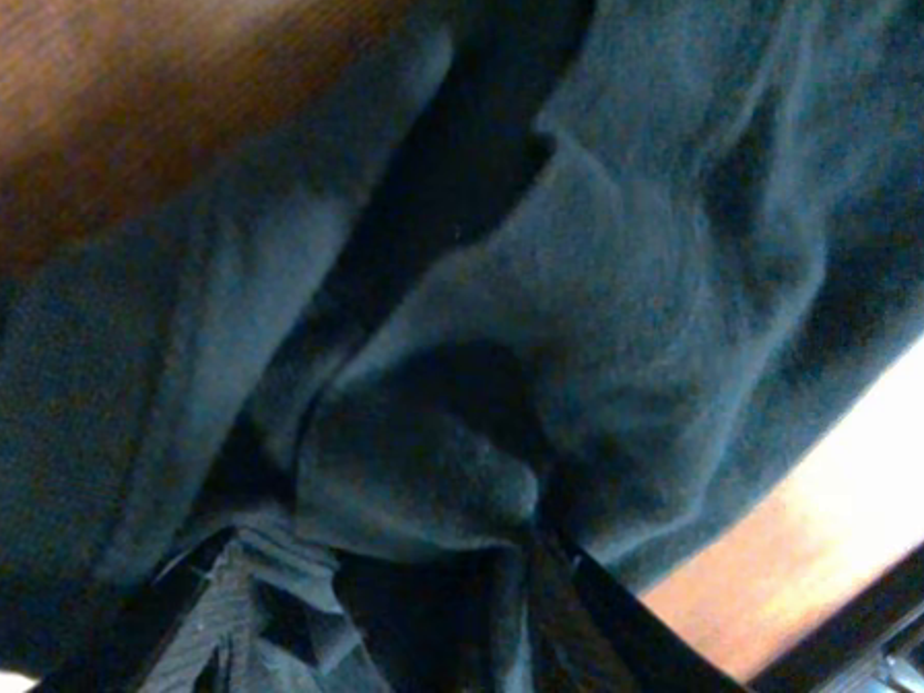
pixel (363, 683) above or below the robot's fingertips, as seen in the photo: below
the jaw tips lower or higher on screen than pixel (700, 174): lower
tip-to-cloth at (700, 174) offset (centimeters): 5 right, 5 up, 4 forward
